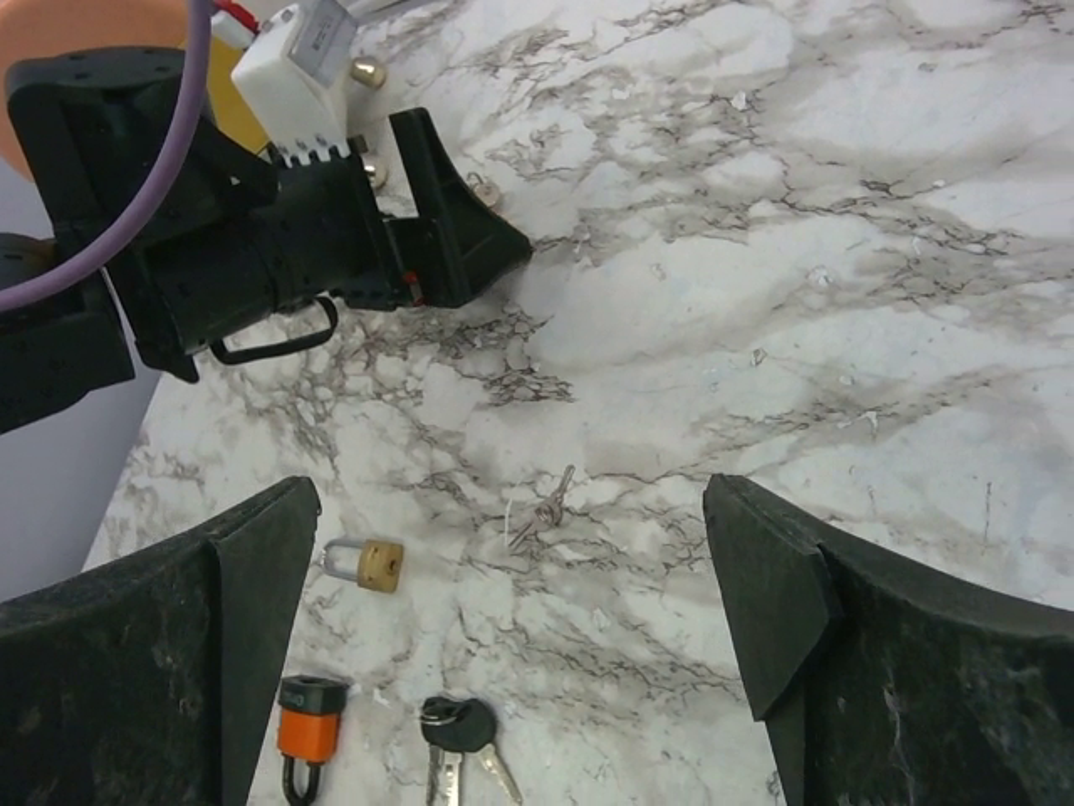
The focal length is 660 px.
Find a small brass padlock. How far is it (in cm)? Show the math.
Pixel: (378, 566)
Endpoints: (356, 584), (365, 543)
Size in pixels = sqrt((365 - 356)^2 + (584 - 543)^2) = 42 px
Actual size ≈ 2.5 cm
Depth = focal length * actual size / size in pixels = 660 * 2.5 / 42 = 39.3 cm
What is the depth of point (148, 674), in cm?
8.3
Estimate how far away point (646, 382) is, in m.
0.34
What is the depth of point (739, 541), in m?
0.12
